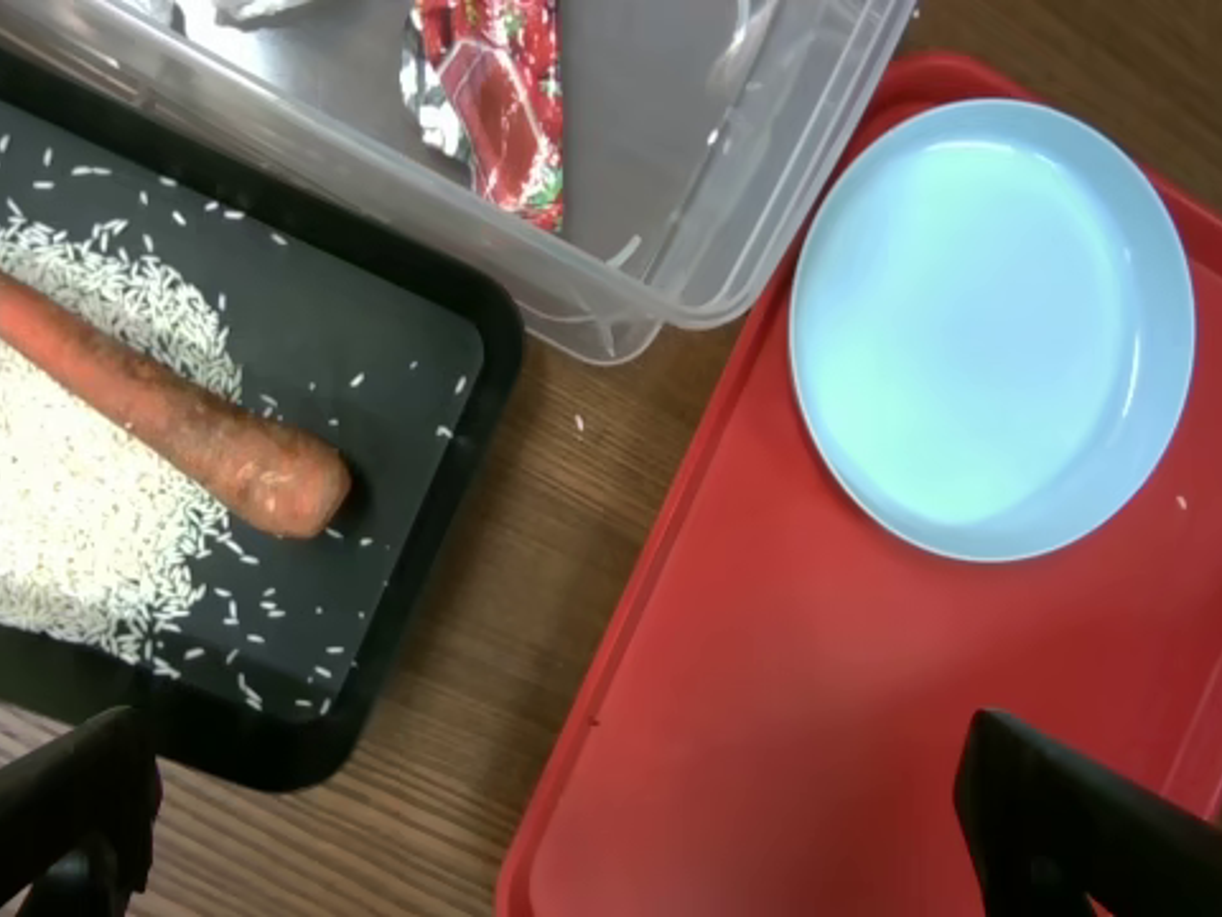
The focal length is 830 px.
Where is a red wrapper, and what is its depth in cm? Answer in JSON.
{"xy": [487, 39], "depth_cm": 29.2}
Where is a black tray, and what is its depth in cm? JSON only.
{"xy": [276, 750], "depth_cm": 29.3}
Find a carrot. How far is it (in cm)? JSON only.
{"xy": [266, 467], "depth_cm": 26.5}
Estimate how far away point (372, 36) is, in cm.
29.5
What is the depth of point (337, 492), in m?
0.274
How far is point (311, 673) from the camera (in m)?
0.307
